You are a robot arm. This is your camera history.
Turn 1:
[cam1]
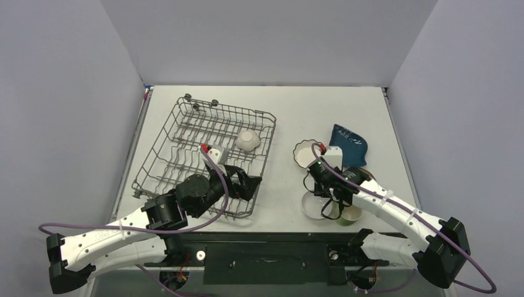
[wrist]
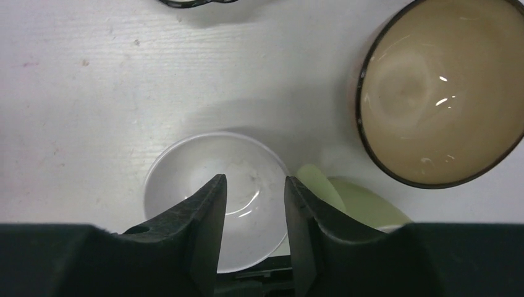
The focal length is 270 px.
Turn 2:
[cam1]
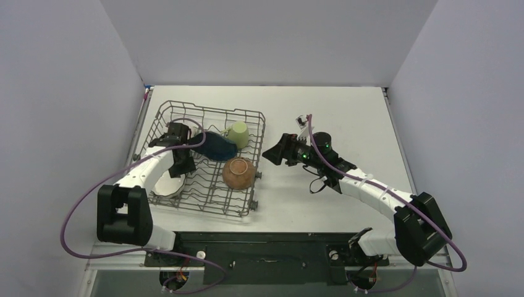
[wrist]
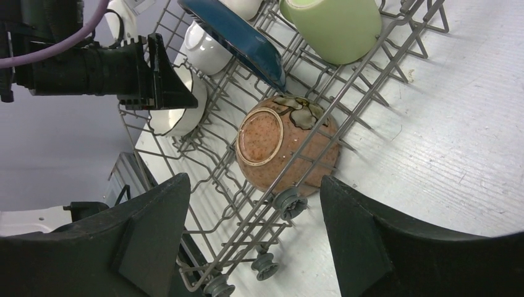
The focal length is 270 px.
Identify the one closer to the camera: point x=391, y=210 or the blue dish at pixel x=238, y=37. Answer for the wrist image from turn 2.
point x=391, y=210

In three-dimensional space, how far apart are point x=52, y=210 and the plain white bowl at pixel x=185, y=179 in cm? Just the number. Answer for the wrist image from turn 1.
12.6

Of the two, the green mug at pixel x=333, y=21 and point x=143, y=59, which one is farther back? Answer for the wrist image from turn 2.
point x=143, y=59

